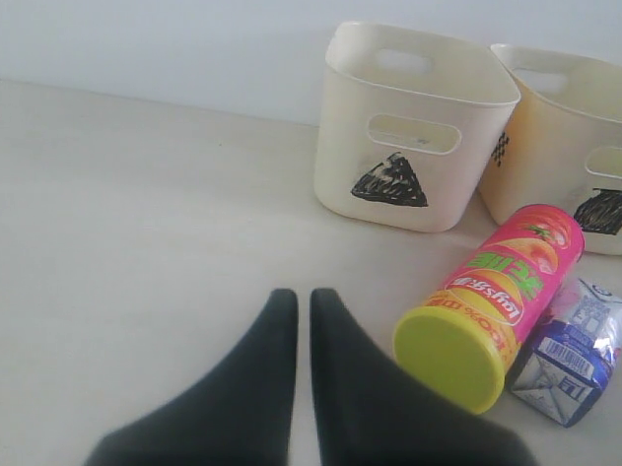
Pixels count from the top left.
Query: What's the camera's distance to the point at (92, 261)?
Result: 38.3cm from the camera.
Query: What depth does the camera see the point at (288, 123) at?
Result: The point at (288, 123) sits about 65.9cm away.
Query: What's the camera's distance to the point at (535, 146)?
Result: Close to 44.9cm.
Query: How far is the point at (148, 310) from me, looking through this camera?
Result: About 35.3cm from the camera.
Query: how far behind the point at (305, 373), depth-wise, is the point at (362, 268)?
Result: Approximately 31.3cm.
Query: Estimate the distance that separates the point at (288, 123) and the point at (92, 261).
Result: Looks like 35.4cm.
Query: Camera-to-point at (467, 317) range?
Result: The camera is 29.4cm from the point at (467, 317).
